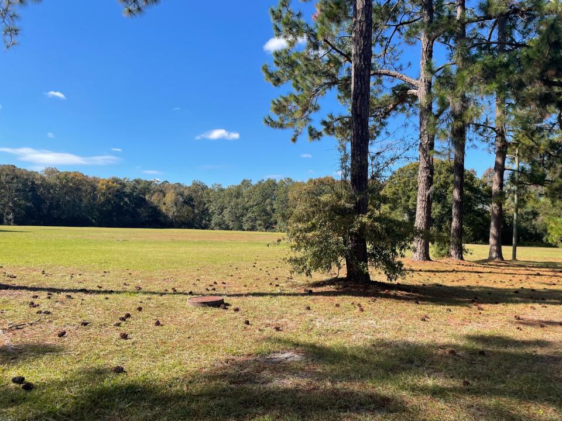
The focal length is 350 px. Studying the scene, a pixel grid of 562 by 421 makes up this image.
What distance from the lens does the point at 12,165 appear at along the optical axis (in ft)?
238

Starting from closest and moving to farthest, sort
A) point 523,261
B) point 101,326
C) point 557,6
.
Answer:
point 101,326 < point 557,6 < point 523,261

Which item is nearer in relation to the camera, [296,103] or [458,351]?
[458,351]

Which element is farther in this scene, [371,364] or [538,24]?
[538,24]

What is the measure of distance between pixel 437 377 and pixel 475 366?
0.55 m

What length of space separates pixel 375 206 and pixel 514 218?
14.7 metres

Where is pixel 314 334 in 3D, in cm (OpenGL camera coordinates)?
(42, -154, -434)

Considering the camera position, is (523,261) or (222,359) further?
(523,261)

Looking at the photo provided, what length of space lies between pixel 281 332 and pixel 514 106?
10.2 m

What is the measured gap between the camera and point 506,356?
146 inches

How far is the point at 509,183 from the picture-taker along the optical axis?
14.0m

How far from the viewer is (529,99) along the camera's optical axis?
982 centimetres

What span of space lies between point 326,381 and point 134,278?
21.4 ft

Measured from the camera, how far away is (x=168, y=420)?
2367mm

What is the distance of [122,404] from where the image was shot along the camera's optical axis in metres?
2.58

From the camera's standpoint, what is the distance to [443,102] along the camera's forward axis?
1005 cm

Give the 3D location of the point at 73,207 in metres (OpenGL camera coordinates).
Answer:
(-44.14, 0.56, -74.56)

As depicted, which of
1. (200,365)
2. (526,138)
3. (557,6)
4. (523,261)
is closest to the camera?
(200,365)

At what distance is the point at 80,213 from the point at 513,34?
81.6 metres

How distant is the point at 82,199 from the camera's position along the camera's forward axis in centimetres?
7750

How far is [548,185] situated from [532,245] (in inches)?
1584

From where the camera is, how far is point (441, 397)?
9.07ft

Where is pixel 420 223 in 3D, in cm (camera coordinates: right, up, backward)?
(515, -49, -1292)
